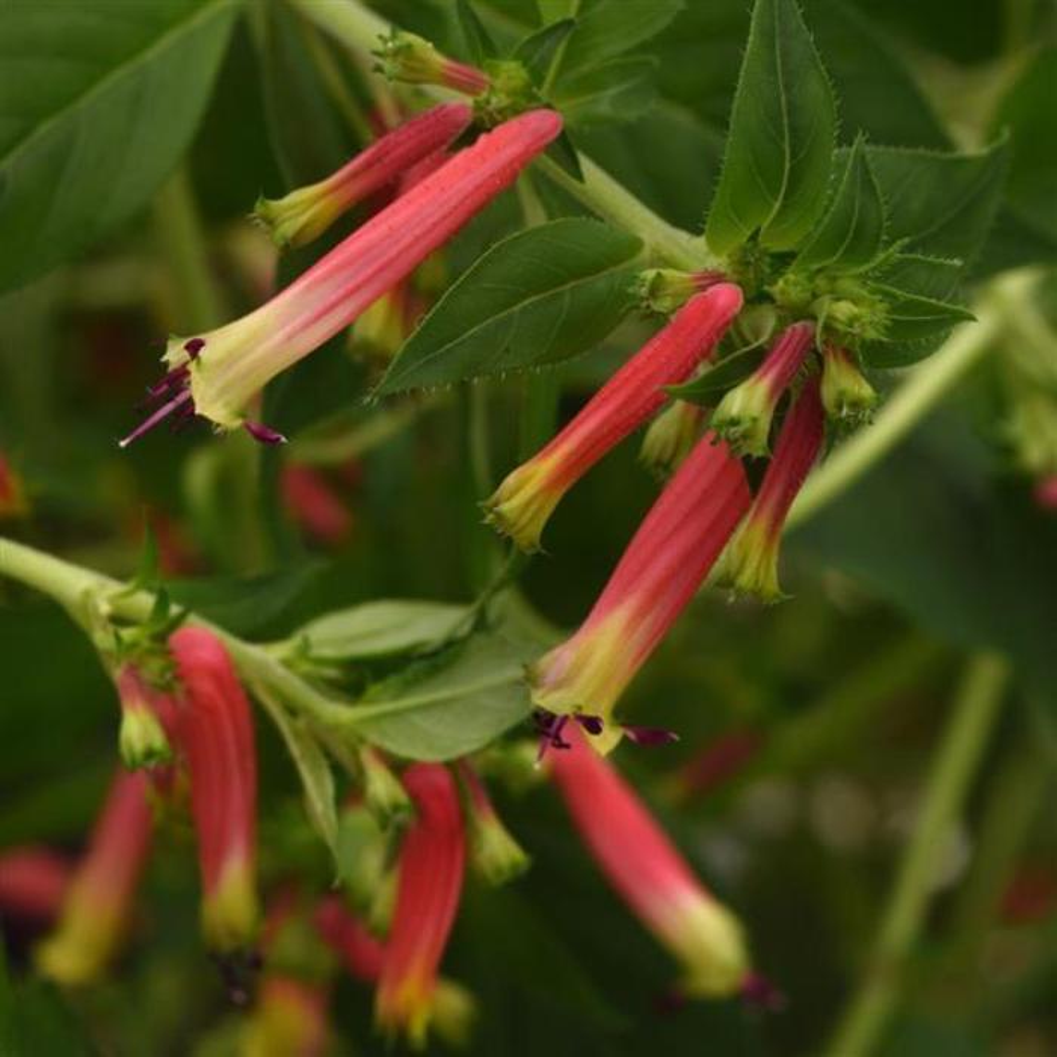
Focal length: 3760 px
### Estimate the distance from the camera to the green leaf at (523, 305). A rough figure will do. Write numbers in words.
Two hundred twenty-three millimetres.

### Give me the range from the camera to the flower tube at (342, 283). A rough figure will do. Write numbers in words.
Two hundred twenty-seven millimetres.

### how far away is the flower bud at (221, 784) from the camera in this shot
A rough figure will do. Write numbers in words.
Two hundred forty-five millimetres.

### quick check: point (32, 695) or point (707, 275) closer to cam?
Point (707, 275).

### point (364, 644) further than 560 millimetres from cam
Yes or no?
No.

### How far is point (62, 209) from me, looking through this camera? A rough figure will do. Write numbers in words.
Two hundred sixty-two millimetres.

